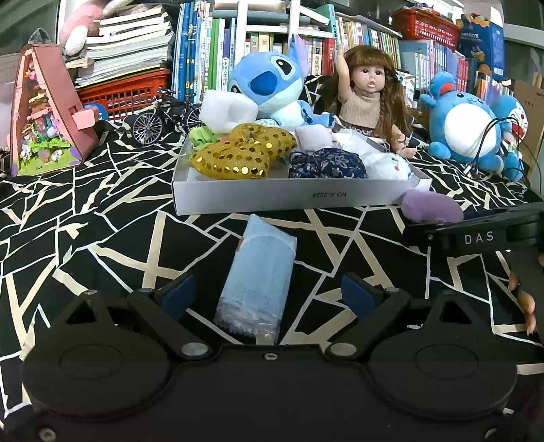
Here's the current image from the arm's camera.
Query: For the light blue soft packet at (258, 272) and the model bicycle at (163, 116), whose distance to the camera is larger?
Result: The model bicycle, I'd say.
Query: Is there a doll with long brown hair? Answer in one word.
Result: Yes
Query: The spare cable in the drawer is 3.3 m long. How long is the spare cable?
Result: The spare cable is 3.3 m long.
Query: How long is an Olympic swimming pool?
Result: An Olympic swimming pool is 50 metres long.
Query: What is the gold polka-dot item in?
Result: The gold polka-dot item is in the open pale tray.
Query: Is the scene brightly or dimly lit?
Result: The scene is brightly and fairly evenly lit.
